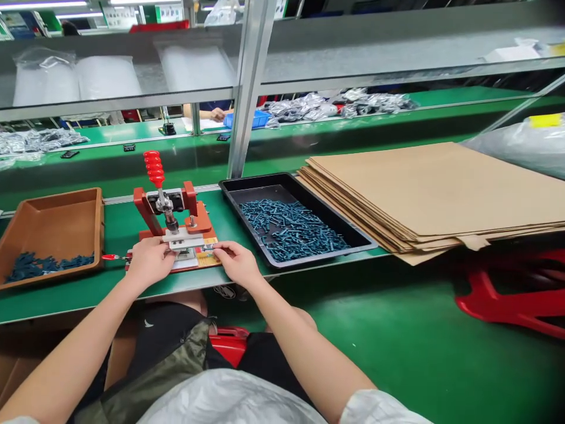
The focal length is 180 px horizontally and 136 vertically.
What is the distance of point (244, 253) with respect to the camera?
39.5 cm

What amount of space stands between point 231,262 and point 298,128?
4.517ft

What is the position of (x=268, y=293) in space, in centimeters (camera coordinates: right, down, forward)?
(-2.5, 20.1, 37.0)

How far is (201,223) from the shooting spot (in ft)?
1.115

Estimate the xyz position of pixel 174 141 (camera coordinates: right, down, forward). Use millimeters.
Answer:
(-626, -605, 1011)

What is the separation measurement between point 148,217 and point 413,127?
154.6 cm

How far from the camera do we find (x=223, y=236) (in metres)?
0.566

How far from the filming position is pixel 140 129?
2632mm

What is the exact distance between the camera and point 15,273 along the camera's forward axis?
212 millimetres

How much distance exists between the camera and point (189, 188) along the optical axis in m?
0.297

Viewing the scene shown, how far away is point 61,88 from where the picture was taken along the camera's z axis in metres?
0.239

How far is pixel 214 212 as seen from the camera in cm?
58.2

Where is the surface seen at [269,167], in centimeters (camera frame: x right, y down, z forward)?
(-4.9, -24.5, 82.0)

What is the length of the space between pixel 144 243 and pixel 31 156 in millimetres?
1051

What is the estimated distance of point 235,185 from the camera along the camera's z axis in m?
0.678
